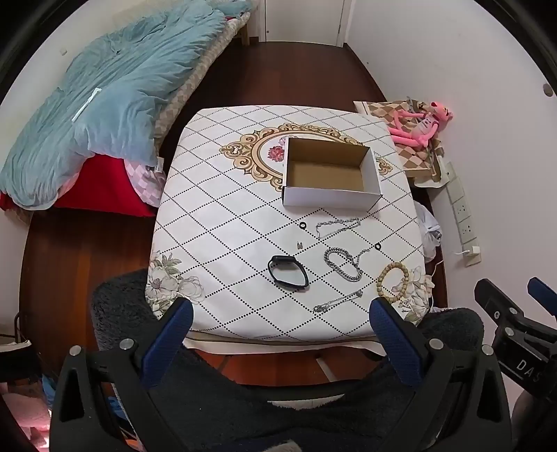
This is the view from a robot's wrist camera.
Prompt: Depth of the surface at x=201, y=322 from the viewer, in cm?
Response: Around 33.1cm

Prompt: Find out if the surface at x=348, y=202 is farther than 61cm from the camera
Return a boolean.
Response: False

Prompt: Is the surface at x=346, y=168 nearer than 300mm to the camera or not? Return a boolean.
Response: False

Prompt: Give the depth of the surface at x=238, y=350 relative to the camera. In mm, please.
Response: Around 349mm

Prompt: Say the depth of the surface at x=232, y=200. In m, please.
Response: Around 0.413m

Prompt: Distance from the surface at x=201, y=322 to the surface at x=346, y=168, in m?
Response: Around 0.428m

